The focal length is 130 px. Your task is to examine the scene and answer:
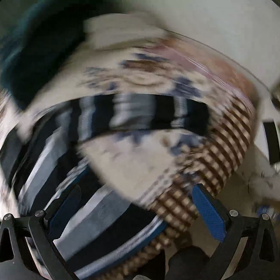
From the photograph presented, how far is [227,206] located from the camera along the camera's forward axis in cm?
54.1

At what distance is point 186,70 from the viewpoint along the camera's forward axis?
284 mm

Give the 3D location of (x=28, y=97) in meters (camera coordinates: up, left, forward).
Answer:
(0.171, 0.422, 0.353)

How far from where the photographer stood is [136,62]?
1.041 ft

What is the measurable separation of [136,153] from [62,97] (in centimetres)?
27.5

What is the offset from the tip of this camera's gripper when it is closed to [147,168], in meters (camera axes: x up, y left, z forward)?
(-0.007, -0.014, 0.097)

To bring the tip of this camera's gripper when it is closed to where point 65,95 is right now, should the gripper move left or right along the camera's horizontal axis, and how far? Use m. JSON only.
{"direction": "left", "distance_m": 0.212}

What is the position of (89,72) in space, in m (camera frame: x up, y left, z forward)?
(0.194, 0.143, 0.330)

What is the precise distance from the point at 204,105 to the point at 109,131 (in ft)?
0.648

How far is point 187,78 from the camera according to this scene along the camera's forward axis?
0.902ft

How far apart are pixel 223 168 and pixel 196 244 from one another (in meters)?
0.631

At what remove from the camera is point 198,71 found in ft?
0.912

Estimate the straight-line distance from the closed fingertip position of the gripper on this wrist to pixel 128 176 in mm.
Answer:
103

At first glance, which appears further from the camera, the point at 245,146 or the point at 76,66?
the point at 76,66

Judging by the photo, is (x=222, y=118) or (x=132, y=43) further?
(x=132, y=43)

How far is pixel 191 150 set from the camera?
22.2 centimetres

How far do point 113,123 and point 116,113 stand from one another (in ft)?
0.070

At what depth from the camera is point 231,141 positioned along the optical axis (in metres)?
0.208

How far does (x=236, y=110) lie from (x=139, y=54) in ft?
0.957

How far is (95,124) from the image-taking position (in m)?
0.260

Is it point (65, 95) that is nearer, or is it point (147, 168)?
point (147, 168)

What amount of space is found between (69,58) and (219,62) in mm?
502

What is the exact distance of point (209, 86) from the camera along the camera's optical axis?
0.259 meters

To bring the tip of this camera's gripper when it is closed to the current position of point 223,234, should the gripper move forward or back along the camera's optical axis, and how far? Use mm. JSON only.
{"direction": "back", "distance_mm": 76}

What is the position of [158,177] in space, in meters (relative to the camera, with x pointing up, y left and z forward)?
(-0.064, -0.032, 0.217)
